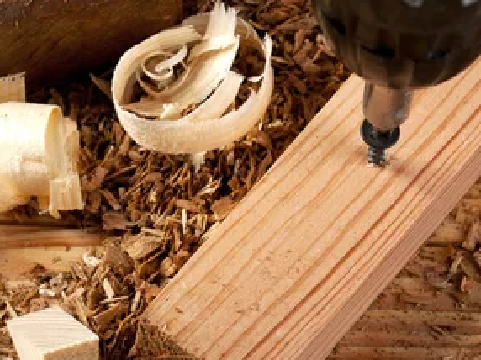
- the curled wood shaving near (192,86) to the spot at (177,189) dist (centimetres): 3.3
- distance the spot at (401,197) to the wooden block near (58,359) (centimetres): 11.1
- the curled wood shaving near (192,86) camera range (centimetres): 57.8
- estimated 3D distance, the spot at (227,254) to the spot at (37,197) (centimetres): 7.3
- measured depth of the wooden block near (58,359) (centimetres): 51.8
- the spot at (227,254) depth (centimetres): 53.7
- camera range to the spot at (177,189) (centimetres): 57.0
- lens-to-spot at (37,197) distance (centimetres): 57.5
